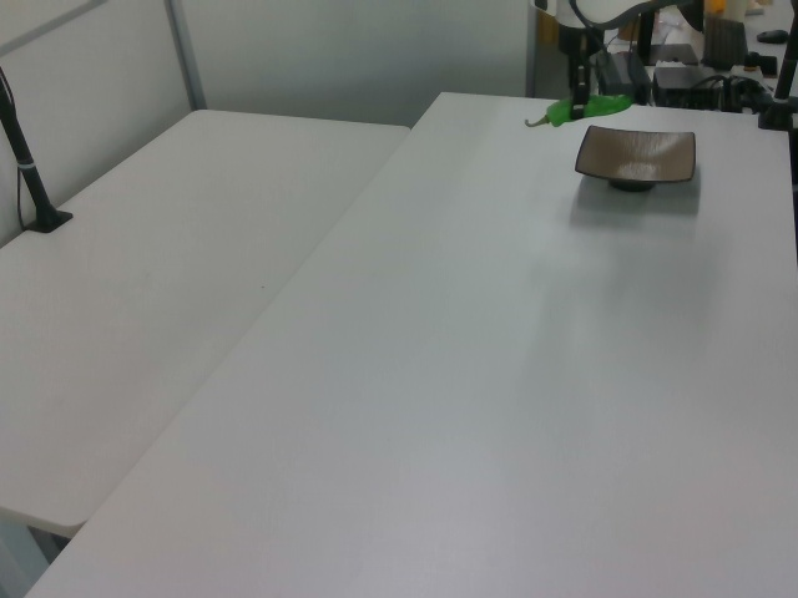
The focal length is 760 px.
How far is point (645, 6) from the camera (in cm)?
102.0
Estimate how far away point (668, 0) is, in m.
1.00
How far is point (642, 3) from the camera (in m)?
1.02
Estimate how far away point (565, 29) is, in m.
1.23
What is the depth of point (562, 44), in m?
1.25
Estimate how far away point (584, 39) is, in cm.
121.9
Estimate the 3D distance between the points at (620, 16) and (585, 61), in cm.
20.1
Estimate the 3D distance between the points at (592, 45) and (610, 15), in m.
0.18
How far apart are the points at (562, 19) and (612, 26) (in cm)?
15.3
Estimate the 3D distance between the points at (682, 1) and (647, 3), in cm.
4.5
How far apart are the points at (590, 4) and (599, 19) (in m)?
0.03
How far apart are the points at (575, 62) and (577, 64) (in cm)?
0.6
